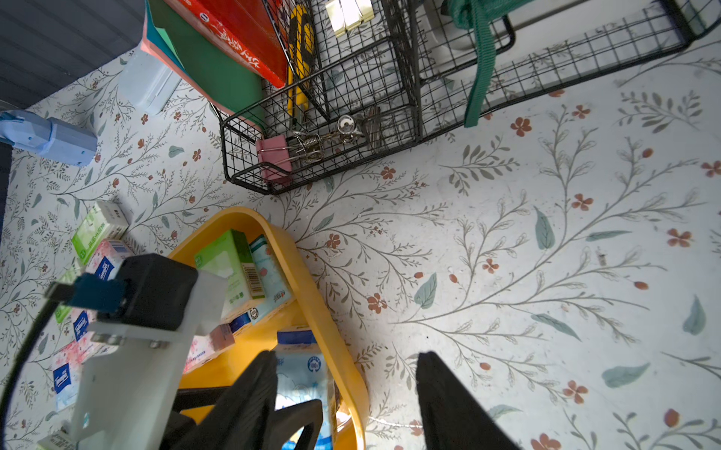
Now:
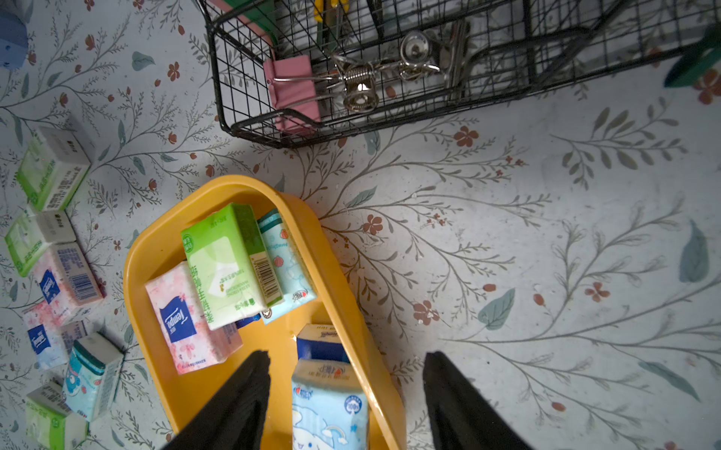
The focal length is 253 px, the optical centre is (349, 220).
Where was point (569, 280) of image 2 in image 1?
[470, 260]
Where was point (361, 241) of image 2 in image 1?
[326, 254]
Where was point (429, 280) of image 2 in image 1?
[376, 276]
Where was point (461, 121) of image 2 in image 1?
[384, 164]
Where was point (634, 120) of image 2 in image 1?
[484, 150]
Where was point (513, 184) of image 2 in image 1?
[422, 199]
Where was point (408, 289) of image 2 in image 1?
[362, 286]
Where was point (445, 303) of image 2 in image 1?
[390, 292]
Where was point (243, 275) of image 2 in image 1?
[236, 276]
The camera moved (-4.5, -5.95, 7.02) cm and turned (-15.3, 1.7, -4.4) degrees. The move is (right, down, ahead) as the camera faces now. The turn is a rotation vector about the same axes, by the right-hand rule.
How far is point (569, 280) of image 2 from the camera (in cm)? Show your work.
Match in image 1: (470, 260)
Lens distortion: small
Without the rotation = (470, 260) rotated by (15.3, -1.7, 4.4) degrees = (459, 201)
Shift in x = 459 − 569 = -110 px
Pixels from centre = 459 − 349 = 110 px
Depth = (focal length × move right − pixels from centre × move ahead) / shift = (253 × (-4.5) − 110 × 7.02) / (-110) = (-1138.5 − 772.2) / (-110) = -1910.7 / (-110) = 17.4 cm
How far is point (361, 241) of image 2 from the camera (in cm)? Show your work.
Match in image 1: (326, 254)
Lens distortion: small
Without the rotation = (326, 254) rotated by (15.3, -1.7, 4.4) degrees = (318, 184)
Shift in y = 184 − 241 = -57 px
Pixels from centre = 184 − 220 = -36 px
Depth = (focal length × move down − pixels from centre × move ahead) / shift = (253 × (-5.95) − (-36) × 7.02) / (-57) = (-1505.35 − (-252.72)) / (-57) = -1252.63 / (-57) = 22.0 cm
